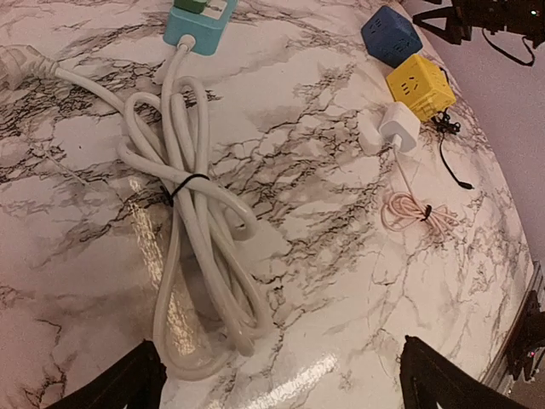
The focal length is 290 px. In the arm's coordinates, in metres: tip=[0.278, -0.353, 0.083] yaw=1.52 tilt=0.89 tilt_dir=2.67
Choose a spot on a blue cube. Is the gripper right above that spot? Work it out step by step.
Blue cube: pixel (390, 37)
Where the gripper would land: (244, 348)
Error right in the image ≈ 0.183 m
Error up in the image ≈ 0.337 m
Image right, in the arm's axes = (cos(yaw), sin(yaw)) = (cos(1.52), sin(1.52)) = (0.051, 0.999)
Image up, in the arm's axes = (-sin(yaw), cos(yaw)) = (-0.999, 0.051)
Move = error right * image right + error up * image up = 0.183 * (0.051, 0.999) + 0.337 * (-0.999, 0.051) = (-0.327, 0.200) m
Goal = tip + move = (0.278, -0.353) + (-0.327, 0.200) = (-0.049, -0.153) m
Length of the move = sqrt((-0.327)^2 + 0.200^2) = 0.383 m
Lined up (within 0.02 m)? 0.383 >= 0.02, so no
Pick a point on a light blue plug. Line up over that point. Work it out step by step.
Light blue plug: pixel (205, 25)
Where the gripper would land: (244, 348)
Error right in the image ≈ -0.040 m
Error up in the image ≈ 0.221 m
Image right, in the arm's axes = (cos(yaw), sin(yaw)) = (cos(1.52), sin(1.52)) = (0.051, 0.999)
Image up, in the arm's axes = (-sin(yaw), cos(yaw)) = (-0.999, 0.051)
Move = error right * image right + error up * image up = -0.040 * (0.051, 0.999) + 0.221 * (-0.999, 0.051) = (-0.223, -0.029) m
Goal = tip + move = (0.278, -0.353) + (-0.223, -0.029) = (0.055, -0.382) m
Length of the move = sqrt((-0.223)^2 + (-0.029)^2) = 0.225 m
Lined up to begin with (within 0.02 m)? 0.225 >= 0.02, so no
